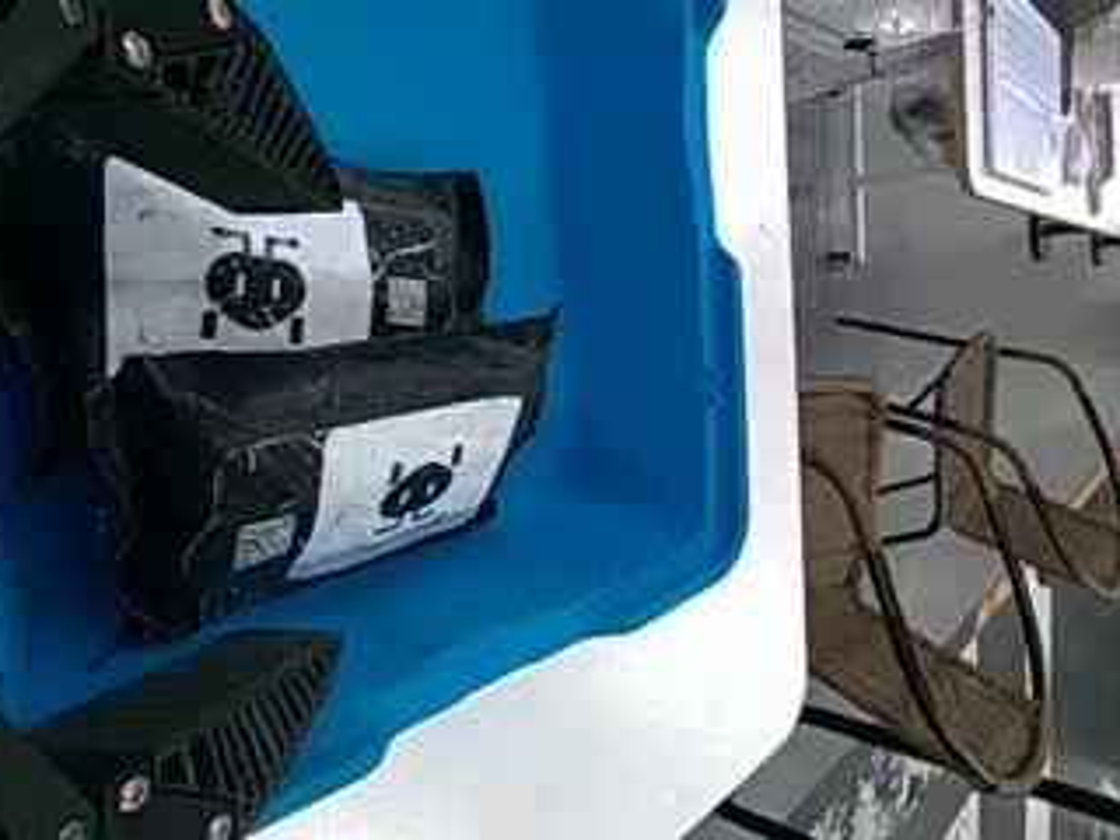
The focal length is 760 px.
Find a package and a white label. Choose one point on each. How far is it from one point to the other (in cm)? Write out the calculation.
Package: at (292, 463), depth ≈ 17.1 cm
White label: at (225, 281), depth ≈ 18.4 cm
Gap across the image ≈ 4.9 cm
Depth gap = 18.4 − 17.1 = 1.3 cm
Distance = √(gap across the image² + depth gap²) = √(4.9² + 1.3²) = 5.1 cm
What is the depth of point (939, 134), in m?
1.311
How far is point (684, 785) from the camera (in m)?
0.409
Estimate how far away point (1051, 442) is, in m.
4.499
